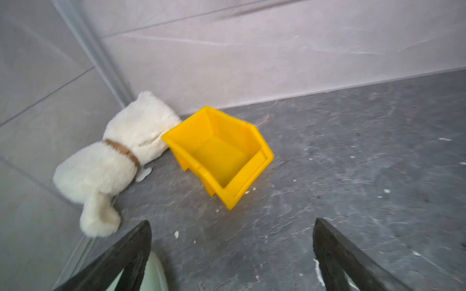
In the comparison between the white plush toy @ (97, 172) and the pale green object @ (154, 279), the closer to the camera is the pale green object.
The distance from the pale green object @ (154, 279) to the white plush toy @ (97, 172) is 7.5 in.
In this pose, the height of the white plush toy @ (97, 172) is 4.4 in.
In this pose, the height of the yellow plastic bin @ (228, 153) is 3.1 in.
